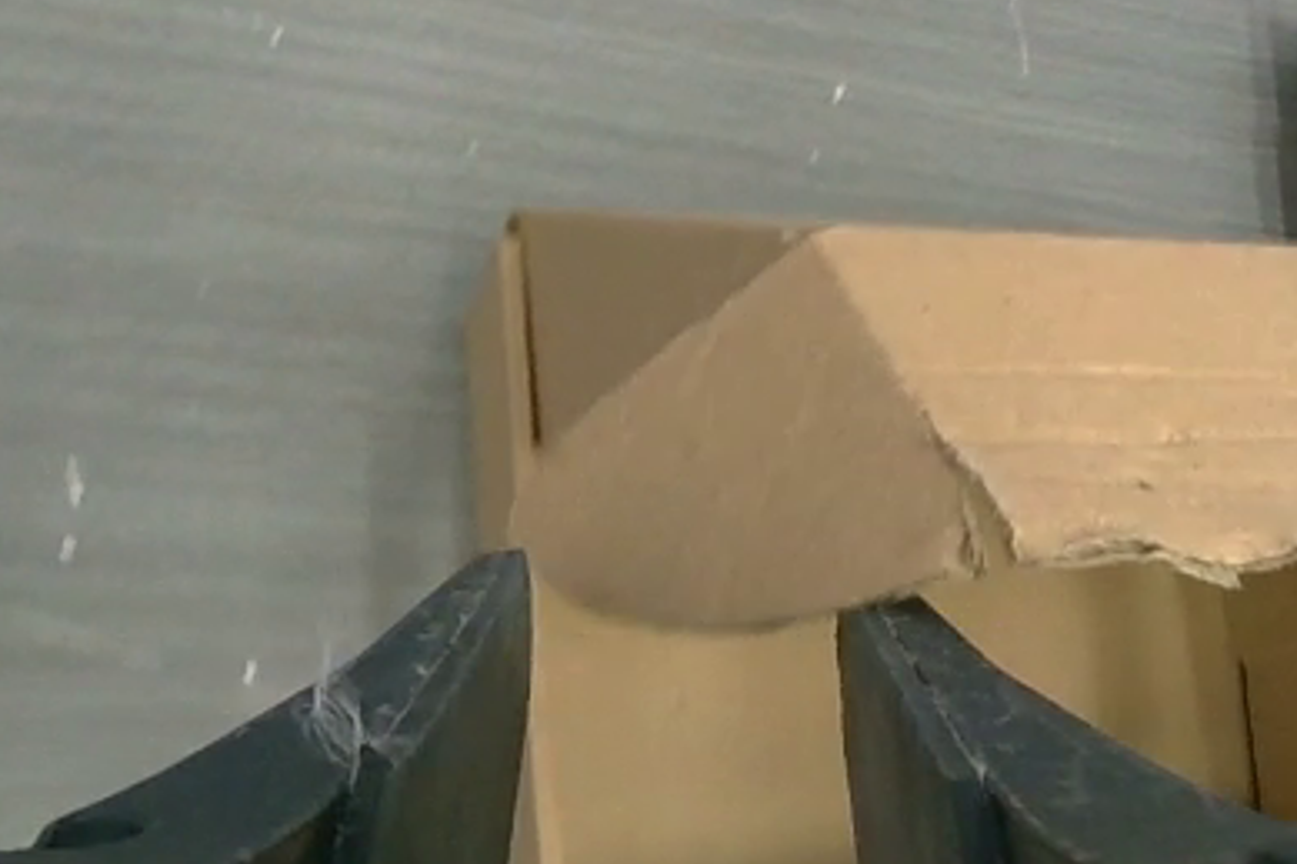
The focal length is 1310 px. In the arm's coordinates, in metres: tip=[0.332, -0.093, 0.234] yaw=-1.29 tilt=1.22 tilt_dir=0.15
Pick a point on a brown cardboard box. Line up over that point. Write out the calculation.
Brown cardboard box: at (751, 428)
Spot straight below the gripper: (623, 603)
Gap right in the image ≈ 0.011 m
Gap up in the image ≈ 0.019 m
Image right, in the arm's axes = (cos(yaw), sin(yaw)) = (cos(-1.29), sin(-1.29)) = (0.277, -0.961)
Image up, in the arm's axes = (-sin(yaw), cos(yaw)) = (0.961, 0.277)
Move = gap right × image right + gap up × image up = 0.011 × (0.277, -0.961) + 0.019 × (0.961, 0.277) = (0.021, -0.005) m
Goal = tip + move = (0.332, -0.093) + (0.021, -0.005) = (0.353, -0.098) m
Distance to move = √(0.021² + (-0.005)²) = 0.022 m
Lined up before the move (within 0.02 m)? 0.022 ≥ 0.02, so no
